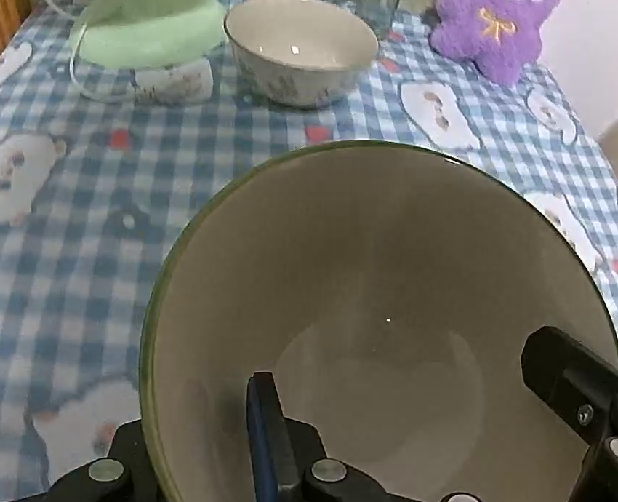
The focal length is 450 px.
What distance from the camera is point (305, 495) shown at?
0.07m

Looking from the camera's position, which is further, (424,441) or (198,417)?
(424,441)

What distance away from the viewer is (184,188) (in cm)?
30.9

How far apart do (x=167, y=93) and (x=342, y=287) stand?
29.8cm

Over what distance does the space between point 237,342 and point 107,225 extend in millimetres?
207

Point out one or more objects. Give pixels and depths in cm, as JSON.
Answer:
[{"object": "large green-rimmed bowl", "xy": [375, 299], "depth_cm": 14.4}, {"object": "patterned bowl", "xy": [299, 52], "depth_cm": 37.6}, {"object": "small cup", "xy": [171, 81], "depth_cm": 37.2}]

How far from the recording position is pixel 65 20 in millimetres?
410

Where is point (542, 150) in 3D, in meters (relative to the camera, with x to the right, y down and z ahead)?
(0.258, -0.108, 0.431)

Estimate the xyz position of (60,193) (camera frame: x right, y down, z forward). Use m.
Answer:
(-0.177, -0.043, 0.285)

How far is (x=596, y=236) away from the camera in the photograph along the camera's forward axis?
0.38 metres

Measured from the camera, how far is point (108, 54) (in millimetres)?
371

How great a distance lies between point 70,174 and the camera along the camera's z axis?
296mm

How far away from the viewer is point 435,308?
145 mm

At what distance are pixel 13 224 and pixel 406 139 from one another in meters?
0.33

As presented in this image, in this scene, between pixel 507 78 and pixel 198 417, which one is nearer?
pixel 198 417

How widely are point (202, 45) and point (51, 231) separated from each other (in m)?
0.24

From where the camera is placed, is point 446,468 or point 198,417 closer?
point 198,417

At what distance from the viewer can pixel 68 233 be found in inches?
10.62
